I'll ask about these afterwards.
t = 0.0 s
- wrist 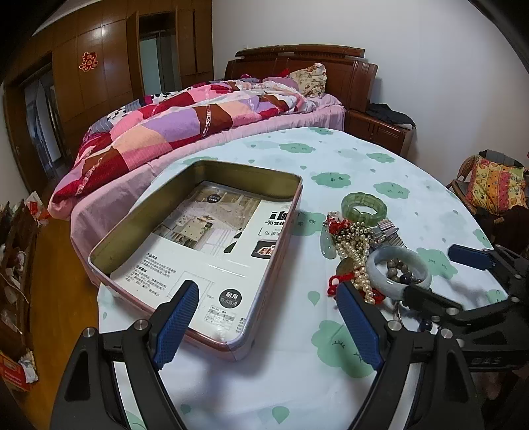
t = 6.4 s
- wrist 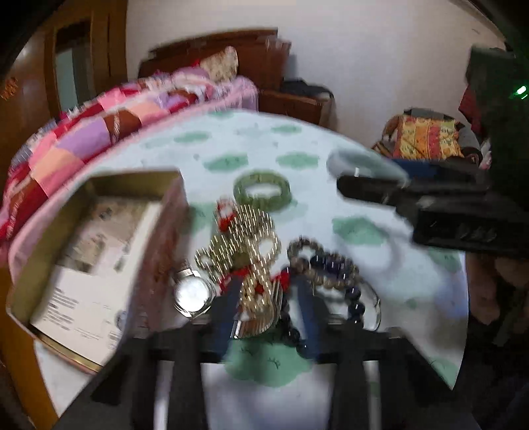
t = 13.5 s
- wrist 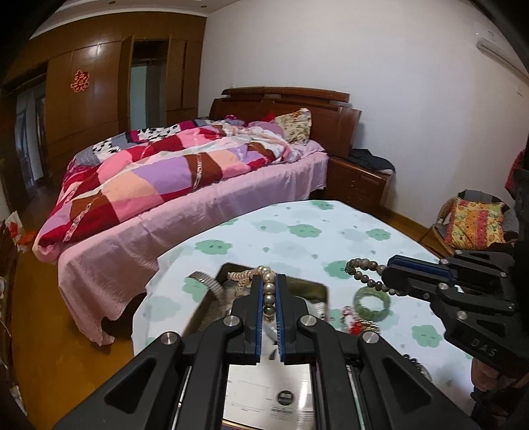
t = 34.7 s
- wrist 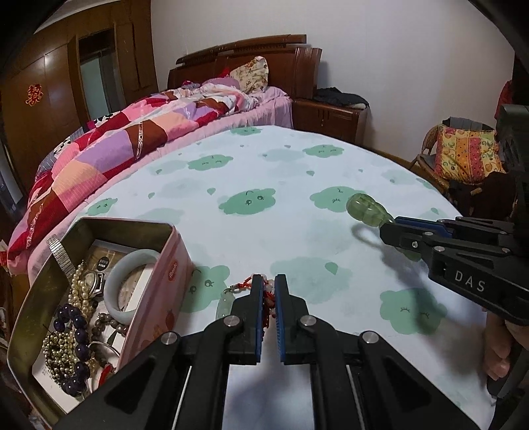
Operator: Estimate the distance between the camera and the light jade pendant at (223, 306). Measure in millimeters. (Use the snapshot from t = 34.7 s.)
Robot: Looks like 144mm.
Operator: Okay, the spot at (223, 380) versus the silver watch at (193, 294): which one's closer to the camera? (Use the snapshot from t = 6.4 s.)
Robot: The spot at (223, 380), I think.
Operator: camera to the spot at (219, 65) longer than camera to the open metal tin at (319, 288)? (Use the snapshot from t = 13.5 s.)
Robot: Yep.
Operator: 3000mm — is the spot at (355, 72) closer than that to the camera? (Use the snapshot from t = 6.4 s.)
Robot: Yep.
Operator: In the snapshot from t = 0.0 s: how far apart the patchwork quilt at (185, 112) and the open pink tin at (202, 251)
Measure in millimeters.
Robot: About 890mm, straight-line.
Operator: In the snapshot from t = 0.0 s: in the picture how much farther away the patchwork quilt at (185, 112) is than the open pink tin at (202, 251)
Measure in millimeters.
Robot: Depth difference is 602mm.
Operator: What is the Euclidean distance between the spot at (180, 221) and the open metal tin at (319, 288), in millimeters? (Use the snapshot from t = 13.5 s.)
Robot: It's about 683mm.
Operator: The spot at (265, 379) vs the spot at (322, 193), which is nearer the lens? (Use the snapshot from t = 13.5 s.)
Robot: Closer: the spot at (265, 379)
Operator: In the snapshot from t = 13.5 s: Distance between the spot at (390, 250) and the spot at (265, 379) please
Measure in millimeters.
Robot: ~365mm
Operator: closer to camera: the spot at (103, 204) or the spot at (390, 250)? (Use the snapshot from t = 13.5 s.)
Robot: It's the spot at (390, 250).
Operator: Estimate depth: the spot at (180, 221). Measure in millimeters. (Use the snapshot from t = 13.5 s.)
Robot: About 785mm.
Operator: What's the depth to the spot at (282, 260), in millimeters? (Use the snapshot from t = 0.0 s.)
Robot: Its depth is about 193mm.
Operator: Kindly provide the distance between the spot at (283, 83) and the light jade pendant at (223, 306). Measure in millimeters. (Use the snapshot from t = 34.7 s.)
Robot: roughly 1776mm
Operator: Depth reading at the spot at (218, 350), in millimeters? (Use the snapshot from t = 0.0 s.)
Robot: Depth: 102mm.
